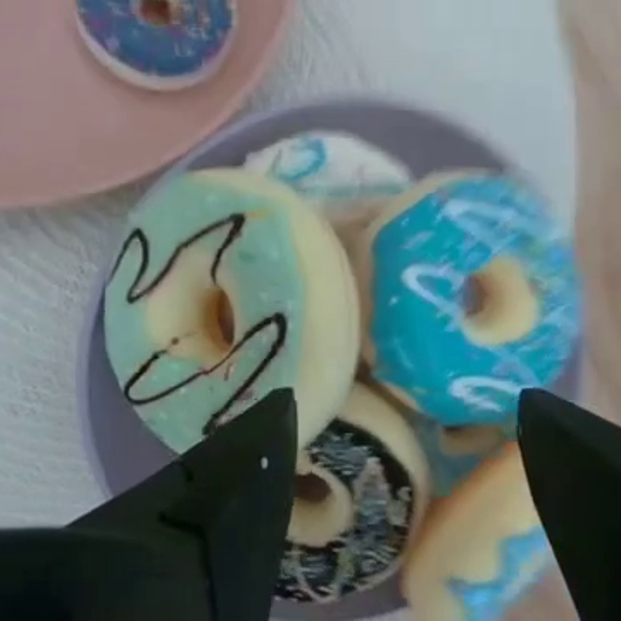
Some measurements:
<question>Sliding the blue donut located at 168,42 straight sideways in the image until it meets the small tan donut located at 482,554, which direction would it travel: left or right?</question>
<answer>Right.</answer>
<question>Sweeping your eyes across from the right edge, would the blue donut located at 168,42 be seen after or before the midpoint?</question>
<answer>After.</answer>
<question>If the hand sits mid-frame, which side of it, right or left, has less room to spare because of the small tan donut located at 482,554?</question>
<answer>Right.</answer>
